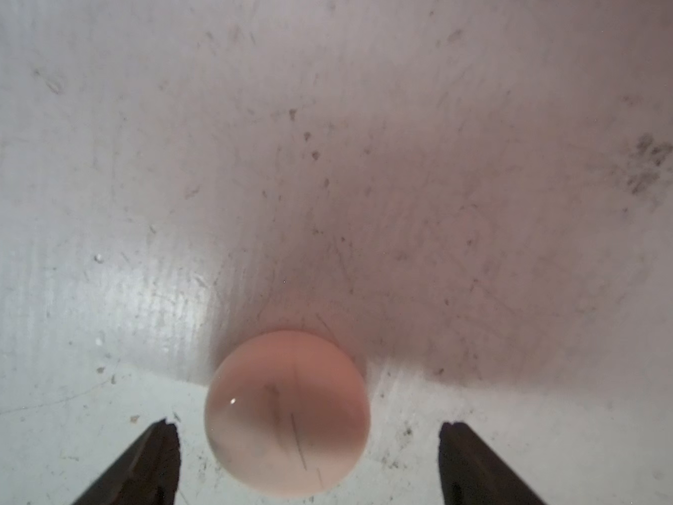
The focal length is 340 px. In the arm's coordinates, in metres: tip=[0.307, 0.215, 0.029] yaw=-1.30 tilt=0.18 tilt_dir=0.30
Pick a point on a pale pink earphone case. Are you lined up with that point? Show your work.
Pale pink earphone case: pixel (286, 414)
Spot straight below the gripper: (320, 443)
Offset right in the picture ≈ -0.010 m
Offset up in the picture ≈ 0.009 m
Picture right, in the arm's axes = (cos(yaw), sin(yaw)) = (cos(-1.30), sin(-1.30)) = (0.267, -0.964)
Picture up, in the arm's axes = (-sin(yaw), cos(yaw)) = (0.964, 0.267)
Move = offset right · picture right + offset up · picture up = -0.010 · (0.267, -0.964) + 0.009 · (0.964, 0.267) = (0.006, 0.012) m
Goal = tip + move = (0.307, 0.215) + (0.006, 0.012) = (0.313, 0.227) m
Distance to move = √(0.006² + 0.012²) = 0.013 m
Lined up (within 0.02 m)? 0.013 < 0.02, so yes
